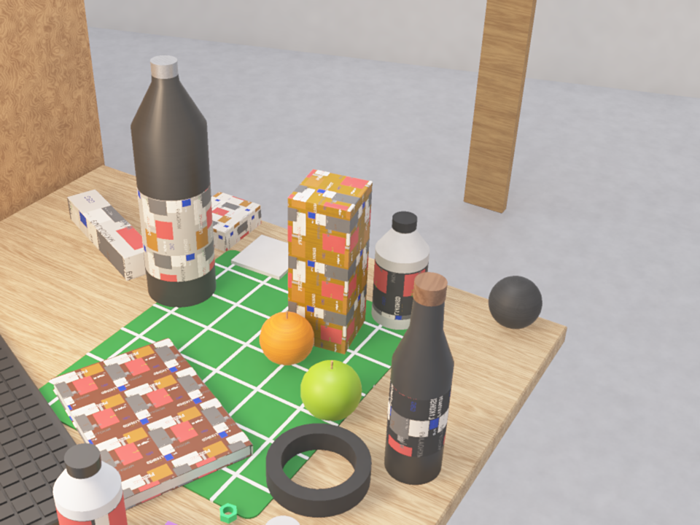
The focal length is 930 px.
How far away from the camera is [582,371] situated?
2436mm

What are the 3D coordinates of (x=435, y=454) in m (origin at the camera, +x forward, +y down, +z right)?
(0.926, 0.192, 0.086)

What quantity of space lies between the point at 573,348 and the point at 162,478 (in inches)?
70.46

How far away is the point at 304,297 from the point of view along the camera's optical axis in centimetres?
108.1

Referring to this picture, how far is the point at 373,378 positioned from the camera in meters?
1.072

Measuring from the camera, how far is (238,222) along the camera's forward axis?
4.242 feet

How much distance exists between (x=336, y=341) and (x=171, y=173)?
0.274m

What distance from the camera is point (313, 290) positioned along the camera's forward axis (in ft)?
3.513

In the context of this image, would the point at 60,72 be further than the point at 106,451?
Yes

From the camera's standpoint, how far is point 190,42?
14.194 ft

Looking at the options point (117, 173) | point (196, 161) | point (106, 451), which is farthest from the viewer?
point (117, 173)

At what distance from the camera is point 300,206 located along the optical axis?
3.334 ft

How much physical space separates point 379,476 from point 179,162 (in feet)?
1.373

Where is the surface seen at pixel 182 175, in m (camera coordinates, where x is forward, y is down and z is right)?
(1.073, -0.101, -0.194)

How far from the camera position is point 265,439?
0.984 m

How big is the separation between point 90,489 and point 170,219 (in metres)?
0.394

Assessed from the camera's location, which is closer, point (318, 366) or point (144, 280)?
point (318, 366)
